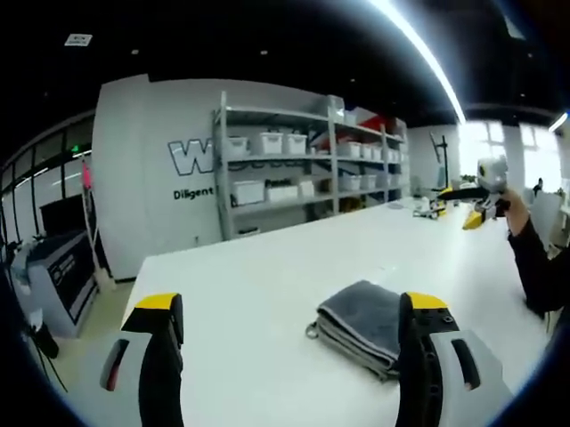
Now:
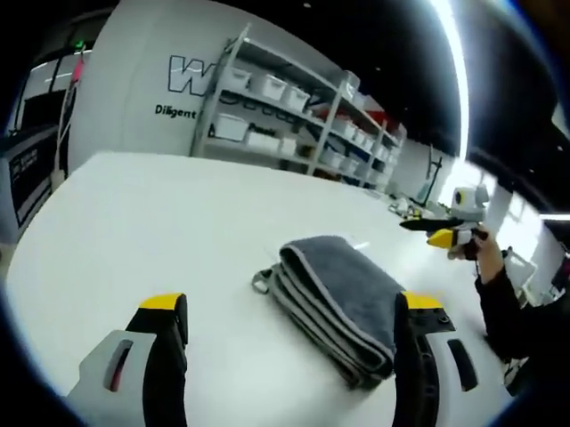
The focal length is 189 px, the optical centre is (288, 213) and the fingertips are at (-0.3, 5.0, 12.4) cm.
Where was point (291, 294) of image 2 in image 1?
[331, 335]
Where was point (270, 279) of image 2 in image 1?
[316, 328]
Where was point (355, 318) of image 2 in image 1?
[373, 338]
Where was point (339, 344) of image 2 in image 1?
[365, 357]
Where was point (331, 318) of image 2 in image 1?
[357, 343]
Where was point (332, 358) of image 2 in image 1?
[365, 367]
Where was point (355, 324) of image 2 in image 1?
[373, 342]
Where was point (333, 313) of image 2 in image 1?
[357, 340]
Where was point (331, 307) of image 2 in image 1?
[355, 337]
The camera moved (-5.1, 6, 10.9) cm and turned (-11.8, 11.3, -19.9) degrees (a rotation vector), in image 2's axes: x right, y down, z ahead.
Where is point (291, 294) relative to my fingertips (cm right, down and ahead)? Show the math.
Same point in image 1: (331, 335)
Lens distortion: noticeable, but triangulation still works here
Corrected for the turn = (331, 335) rotated by (11.8, -11.3, 19.9) degrees = (258, 286)
Shift in x = 258 - 291 = -33 px
Pixels from centre = 258 - 288 = -30 px
Depth = (focal length * move right - pixels from centre * move ahead) / shift = (189 * (-5.1) - (-30) * 10.9) / (-33) = (-963.9 - (-327)) / (-33) = -636.9 / (-33) = 19.3 cm
Right of the camera ~ 0.4 cm
Down from the camera ~ 8.9 cm
From the fingertips = (right, down, depth) - fingertips = (0.4, 8.9, 19.3) - (-0.3, 5.0, 12.4) = (0.7, 3.9, 6.9) cm
Would the fingertips close on that exact spot? no
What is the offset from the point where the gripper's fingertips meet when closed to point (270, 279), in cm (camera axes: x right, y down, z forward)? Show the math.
Same point in image 1: (316, 328)
Lens distortion: noticeable, but triangulation still works here
Corrected for the turn = (316, 328) rotated by (11.8, -11.3, 19.9) degrees = (247, 278)
Shift in x = 247 - 270 = -23 px
Pixels from centre = 247 - 288 = -41 px
Depth = (focal length * move right - pixels from centre * move ahead) / shift = (189 * (-5.1) - (-41) * 10.9) / (-23) = (-963.9 - (-446.9)) / (-23) = -517 / (-23) = 22.5 cm
Right of the camera ~ -2.2 cm
Down from the camera ~ 8.3 cm
From the fingertips = (right, down, depth) - fingertips = (-2.2, 8.3, 22.5) - (-0.3, 5.0, 12.4) = (-1.9, 3.3, 10.1) cm
Would the fingertips close on that exact spot? no
